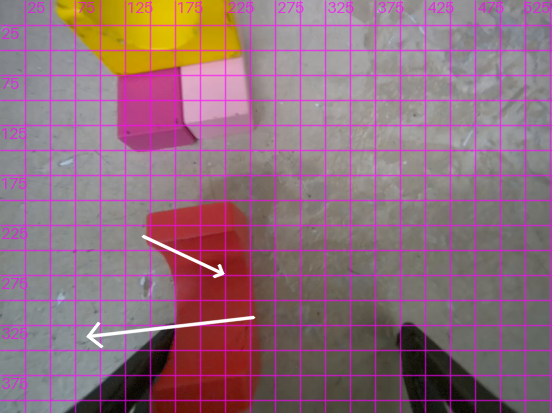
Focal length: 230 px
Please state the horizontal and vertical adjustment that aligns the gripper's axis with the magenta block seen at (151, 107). 5.8 centimetres left, then 7.8 centimetres up
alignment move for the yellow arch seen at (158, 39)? 5.1 centimetres left, then 10.2 centimetres up
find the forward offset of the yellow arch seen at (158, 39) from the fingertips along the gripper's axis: roughly 5.1 centimetres
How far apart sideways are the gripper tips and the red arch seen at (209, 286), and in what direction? 2.9 centimetres left
